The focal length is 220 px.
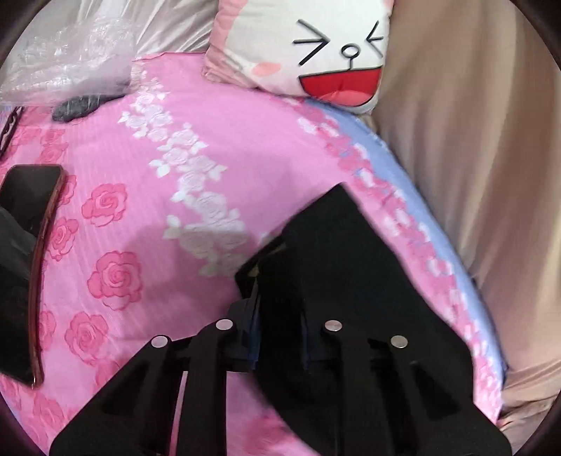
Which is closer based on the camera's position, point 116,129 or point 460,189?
point 116,129

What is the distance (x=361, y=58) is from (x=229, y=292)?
412mm

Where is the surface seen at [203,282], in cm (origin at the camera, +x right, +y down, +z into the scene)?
(-4.7, 3.4, 12.7)

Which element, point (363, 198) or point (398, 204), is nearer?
point (363, 198)

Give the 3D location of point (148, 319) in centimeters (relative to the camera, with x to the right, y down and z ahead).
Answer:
(-7.4, 5.2, 9.8)

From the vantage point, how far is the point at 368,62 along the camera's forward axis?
11.21 inches

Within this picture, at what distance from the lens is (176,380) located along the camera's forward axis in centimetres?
6.1

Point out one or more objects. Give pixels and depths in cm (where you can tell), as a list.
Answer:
- pants (337, 253)
- plastic bag (70, 60)
- red case (36, 280)
- cartoon-face pillow (309, 53): 25.5 cm

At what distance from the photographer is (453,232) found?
366 millimetres

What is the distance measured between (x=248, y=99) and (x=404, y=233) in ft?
1.025

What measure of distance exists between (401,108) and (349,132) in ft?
0.449

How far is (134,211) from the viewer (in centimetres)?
12.5

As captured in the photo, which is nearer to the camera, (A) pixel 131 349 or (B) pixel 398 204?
(A) pixel 131 349

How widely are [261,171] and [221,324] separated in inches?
6.21

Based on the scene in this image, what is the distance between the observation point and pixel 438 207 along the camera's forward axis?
0.380 m

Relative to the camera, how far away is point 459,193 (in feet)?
1.051

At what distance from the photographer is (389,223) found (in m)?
0.281

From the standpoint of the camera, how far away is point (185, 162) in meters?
0.168
